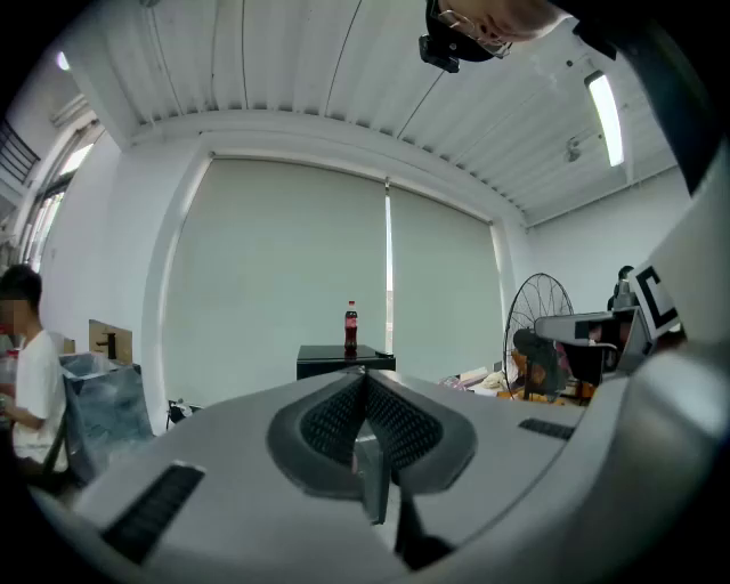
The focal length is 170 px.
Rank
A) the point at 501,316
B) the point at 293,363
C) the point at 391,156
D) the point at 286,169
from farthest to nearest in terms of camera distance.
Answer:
1. the point at 501,316
2. the point at 391,156
3. the point at 286,169
4. the point at 293,363

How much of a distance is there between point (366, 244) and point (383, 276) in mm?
298

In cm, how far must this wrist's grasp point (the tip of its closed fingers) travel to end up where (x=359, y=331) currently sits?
117.1

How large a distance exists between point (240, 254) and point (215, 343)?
0.63 m

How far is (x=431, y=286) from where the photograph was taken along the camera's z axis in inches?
60.87

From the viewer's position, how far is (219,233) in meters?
0.99

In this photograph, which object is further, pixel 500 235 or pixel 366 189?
pixel 500 235

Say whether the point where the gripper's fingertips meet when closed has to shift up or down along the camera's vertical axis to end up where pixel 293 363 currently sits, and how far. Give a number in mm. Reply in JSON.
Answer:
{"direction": "down", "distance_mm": 451}

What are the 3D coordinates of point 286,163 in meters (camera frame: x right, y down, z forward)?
(-0.697, -1.109, 1.240)

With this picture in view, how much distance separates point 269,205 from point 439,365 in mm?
1996

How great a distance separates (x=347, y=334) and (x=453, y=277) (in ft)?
4.51

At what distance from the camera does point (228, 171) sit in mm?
1053

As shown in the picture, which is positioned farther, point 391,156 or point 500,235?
point 500,235

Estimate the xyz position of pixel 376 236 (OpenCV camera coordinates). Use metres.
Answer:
(0.094, -0.447, 1.425)

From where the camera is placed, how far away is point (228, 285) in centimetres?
98.1

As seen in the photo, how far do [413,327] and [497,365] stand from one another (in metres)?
1.55

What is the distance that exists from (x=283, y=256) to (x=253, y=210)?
0.45 metres

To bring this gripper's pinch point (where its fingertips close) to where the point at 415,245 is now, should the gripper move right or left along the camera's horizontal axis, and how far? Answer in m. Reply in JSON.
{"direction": "right", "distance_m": 0.461}

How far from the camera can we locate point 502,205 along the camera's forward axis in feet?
6.54

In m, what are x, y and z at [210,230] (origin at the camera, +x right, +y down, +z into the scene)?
(-1.138, -0.426, 0.968)

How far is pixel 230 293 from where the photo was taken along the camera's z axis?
0.98 meters

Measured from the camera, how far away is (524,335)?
31.50 inches

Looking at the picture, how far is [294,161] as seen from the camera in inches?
48.91

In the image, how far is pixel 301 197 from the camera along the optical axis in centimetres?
124.7

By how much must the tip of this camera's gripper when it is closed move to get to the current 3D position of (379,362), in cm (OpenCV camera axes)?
(4.3, 22.7, 51.6)

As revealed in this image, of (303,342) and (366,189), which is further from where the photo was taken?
(366,189)

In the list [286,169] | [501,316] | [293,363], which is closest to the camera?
[293,363]
